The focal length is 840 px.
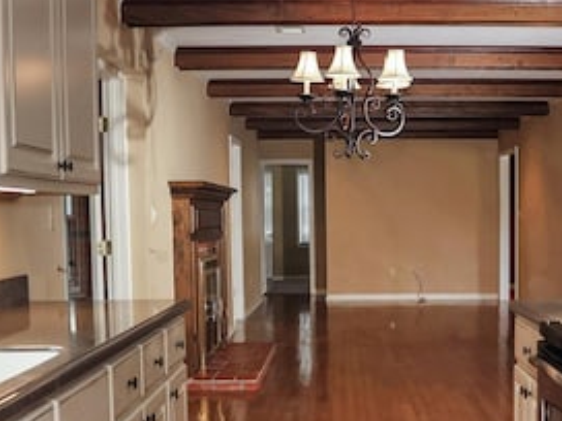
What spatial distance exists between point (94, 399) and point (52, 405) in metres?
0.28

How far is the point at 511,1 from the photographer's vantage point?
4.93 m

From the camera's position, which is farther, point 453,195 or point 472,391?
point 453,195

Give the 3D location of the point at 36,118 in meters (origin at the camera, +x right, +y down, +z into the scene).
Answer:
(-0.73, -0.27, 2.62)

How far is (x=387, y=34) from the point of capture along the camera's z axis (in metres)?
6.11

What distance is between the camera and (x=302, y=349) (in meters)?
7.46

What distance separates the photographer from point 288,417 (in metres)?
4.95

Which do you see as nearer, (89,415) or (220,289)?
(89,415)

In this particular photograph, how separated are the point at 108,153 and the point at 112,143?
0.07m

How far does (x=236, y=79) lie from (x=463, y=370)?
3329 millimetres

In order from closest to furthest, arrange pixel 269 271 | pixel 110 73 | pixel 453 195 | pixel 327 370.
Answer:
pixel 110 73 → pixel 327 370 → pixel 453 195 → pixel 269 271

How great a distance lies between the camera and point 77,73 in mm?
3059

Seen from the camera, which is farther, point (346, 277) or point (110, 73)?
point (346, 277)

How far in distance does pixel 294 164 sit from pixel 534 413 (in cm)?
1008

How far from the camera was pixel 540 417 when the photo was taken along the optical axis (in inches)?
97.4

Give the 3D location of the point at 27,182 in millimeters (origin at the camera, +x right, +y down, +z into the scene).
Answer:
(-744, -76, 2564)

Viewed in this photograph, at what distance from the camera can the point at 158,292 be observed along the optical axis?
5921mm

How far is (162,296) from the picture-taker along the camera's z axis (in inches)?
237

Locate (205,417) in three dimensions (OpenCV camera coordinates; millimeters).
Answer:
(-454, 1259, 5010)

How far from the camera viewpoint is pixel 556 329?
2281 mm

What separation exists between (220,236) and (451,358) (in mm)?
2303

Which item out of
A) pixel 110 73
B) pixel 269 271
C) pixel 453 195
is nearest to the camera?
pixel 110 73

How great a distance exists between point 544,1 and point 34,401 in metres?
4.19
